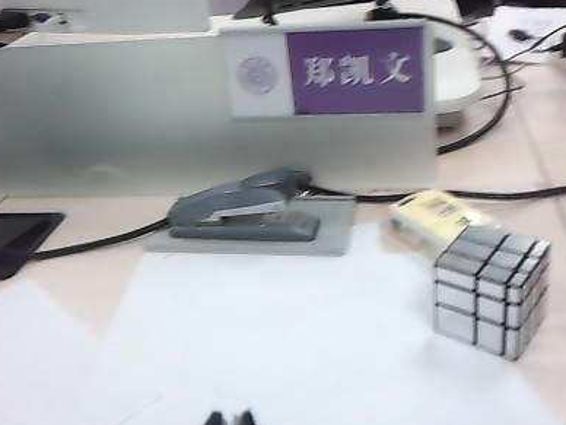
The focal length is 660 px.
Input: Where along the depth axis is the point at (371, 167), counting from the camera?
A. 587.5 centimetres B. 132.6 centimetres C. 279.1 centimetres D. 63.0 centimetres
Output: D.
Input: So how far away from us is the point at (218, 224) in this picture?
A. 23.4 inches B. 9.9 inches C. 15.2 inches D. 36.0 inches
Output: A.
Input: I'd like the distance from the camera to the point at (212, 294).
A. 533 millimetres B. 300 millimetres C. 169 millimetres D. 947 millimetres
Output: A.
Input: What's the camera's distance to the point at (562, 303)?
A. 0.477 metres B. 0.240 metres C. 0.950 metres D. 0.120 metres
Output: A.
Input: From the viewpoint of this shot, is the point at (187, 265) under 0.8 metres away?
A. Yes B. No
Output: A.
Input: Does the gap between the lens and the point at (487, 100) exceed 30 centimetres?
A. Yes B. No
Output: A.
